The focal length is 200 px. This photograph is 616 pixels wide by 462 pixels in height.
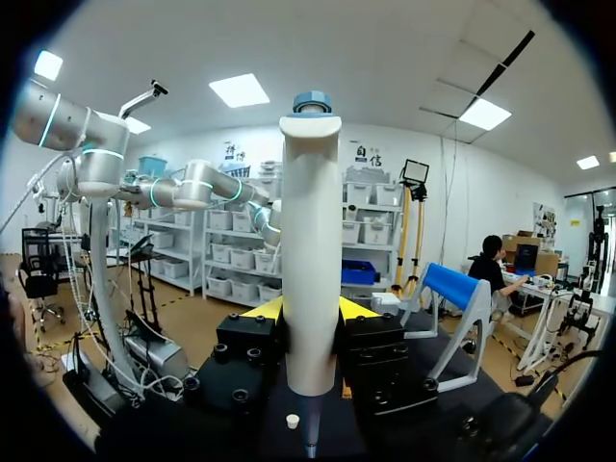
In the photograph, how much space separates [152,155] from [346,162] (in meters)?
3.975

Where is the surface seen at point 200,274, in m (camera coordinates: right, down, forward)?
(-1.638, 0.735, 2.607)

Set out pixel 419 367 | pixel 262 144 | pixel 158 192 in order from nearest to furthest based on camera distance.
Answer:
pixel 419 367 < pixel 158 192 < pixel 262 144

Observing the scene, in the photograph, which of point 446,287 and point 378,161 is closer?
point 446,287

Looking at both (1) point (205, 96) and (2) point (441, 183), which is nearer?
(1) point (205, 96)

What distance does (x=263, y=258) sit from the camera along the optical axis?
210.9cm

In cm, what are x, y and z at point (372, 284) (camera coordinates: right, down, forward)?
(62.8, 62.4, 200.3)

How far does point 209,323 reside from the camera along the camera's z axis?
175.5 centimetres

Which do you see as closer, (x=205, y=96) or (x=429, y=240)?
(x=205, y=96)

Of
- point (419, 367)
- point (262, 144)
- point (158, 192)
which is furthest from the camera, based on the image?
point (262, 144)

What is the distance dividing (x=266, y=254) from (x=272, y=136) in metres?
1.790

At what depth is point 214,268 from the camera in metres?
2.656

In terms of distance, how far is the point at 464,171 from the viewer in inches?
95.30

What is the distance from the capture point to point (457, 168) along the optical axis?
96.06 inches

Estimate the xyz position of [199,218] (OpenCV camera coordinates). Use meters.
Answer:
(-1.635, -0.086, 2.640)

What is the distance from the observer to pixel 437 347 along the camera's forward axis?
458 mm

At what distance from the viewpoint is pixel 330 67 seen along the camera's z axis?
1540 millimetres

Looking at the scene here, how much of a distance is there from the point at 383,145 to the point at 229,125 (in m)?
2.455

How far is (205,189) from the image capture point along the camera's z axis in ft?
2.139

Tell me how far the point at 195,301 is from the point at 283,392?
8.036 feet

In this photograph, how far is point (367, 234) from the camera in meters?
2.075

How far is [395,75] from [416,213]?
1.755 metres

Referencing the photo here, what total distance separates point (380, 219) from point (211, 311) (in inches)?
85.13
